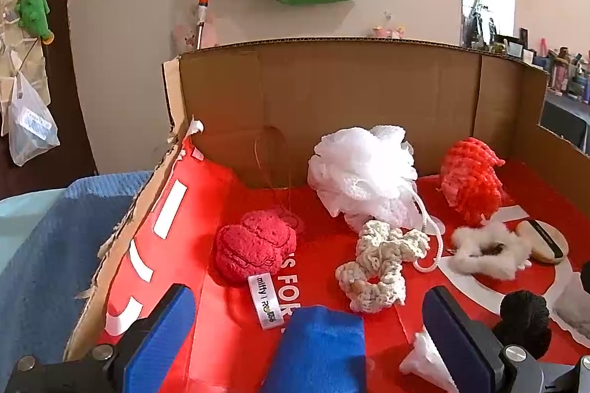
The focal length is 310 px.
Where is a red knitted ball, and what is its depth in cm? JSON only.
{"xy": [255, 248], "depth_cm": 18.0}
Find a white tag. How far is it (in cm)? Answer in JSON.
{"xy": [266, 300], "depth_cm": 16.4}
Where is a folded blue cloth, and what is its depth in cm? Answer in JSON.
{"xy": [311, 384], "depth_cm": 11.7}
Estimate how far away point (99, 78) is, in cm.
106.7
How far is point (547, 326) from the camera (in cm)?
11.5
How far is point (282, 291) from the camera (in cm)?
18.5
